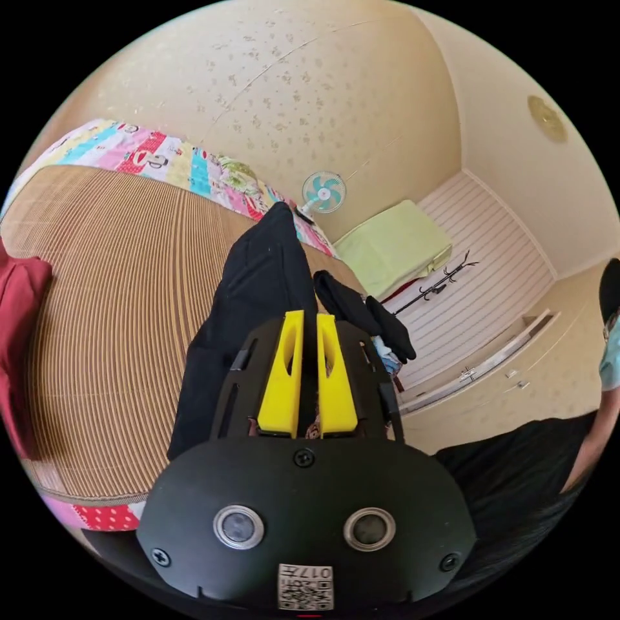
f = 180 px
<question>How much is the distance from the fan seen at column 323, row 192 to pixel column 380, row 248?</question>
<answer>I get 113.7 cm.</answer>
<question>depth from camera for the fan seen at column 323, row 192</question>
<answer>I'd estimate 132.4 cm.</answer>
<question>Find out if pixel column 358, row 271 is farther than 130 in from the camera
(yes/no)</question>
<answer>no</answer>
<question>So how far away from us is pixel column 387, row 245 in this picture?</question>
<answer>The depth is 210.9 cm.</answer>
